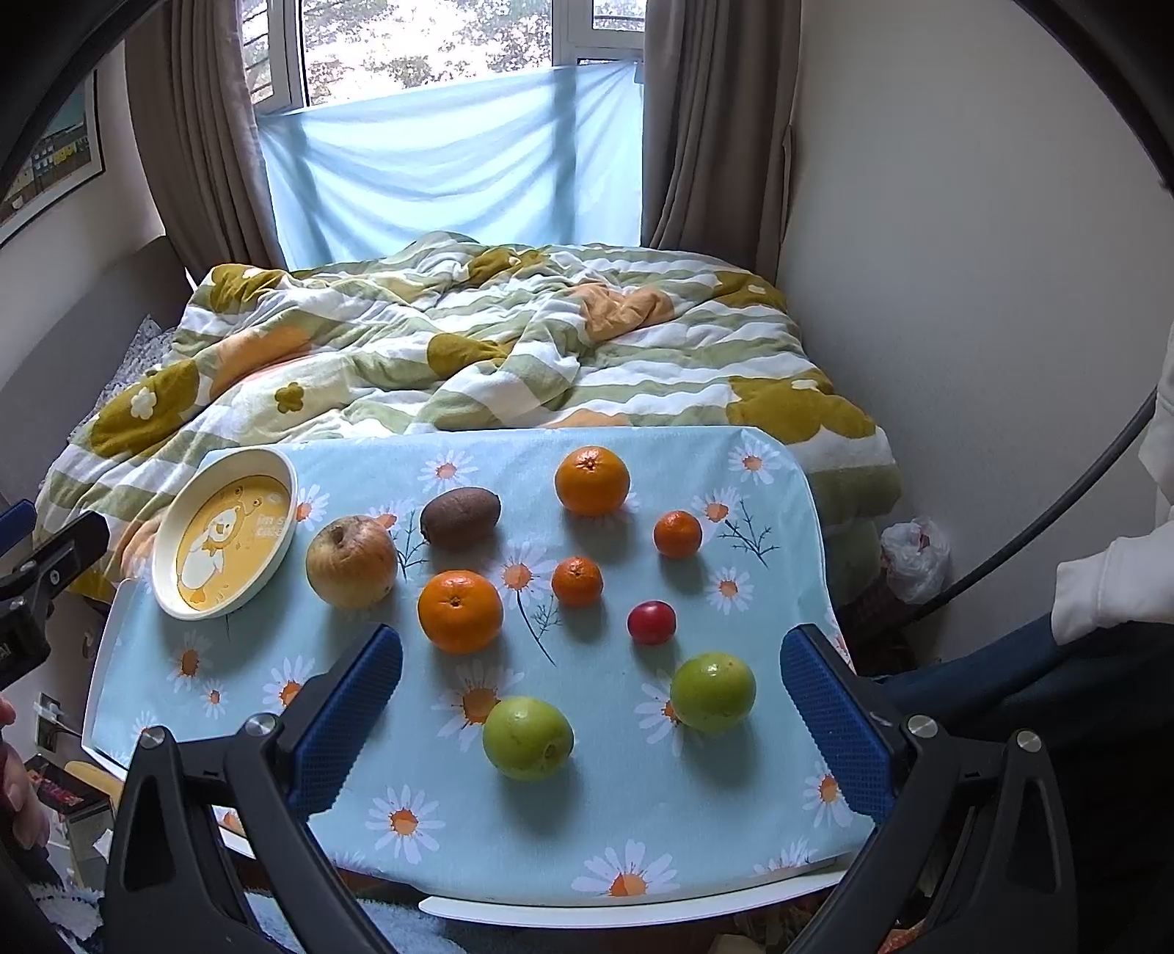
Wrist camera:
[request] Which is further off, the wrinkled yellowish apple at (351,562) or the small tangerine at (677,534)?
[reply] small tangerine
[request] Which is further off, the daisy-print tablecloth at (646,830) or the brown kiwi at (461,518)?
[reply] brown kiwi
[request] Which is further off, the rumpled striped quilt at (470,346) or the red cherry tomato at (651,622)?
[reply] rumpled striped quilt
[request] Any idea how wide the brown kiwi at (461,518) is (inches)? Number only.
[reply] 1.8
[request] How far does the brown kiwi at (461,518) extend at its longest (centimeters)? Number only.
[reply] 6.7
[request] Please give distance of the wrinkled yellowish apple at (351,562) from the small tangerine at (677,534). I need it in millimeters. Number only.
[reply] 237
